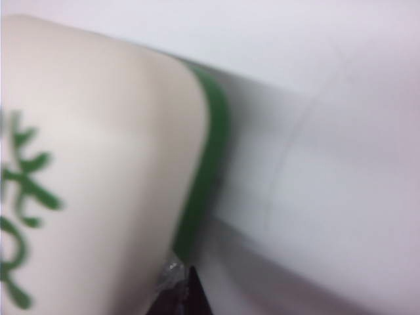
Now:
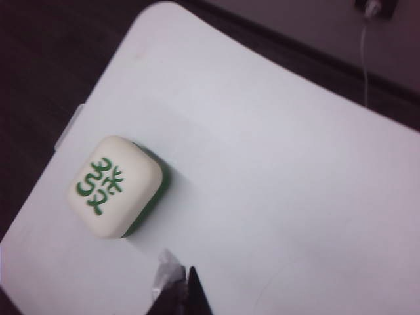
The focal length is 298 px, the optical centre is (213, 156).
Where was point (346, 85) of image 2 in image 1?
out of view
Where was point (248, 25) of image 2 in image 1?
out of view
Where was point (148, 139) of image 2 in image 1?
out of view
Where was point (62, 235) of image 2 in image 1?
out of view
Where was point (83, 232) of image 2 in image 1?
out of view
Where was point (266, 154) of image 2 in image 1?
out of view
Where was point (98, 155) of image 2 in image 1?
out of view
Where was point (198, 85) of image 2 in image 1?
out of view
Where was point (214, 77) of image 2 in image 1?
out of view
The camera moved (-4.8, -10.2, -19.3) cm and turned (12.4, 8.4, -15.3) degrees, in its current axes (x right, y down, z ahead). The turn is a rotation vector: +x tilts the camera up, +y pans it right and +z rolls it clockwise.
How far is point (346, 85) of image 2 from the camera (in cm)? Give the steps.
Same point in image 1: out of view, so can't triangulate
Depth by eye: about 100.8 cm
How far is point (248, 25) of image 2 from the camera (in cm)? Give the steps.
Same point in image 1: out of view, so can't triangulate
Depth by eye: about 113.9 cm
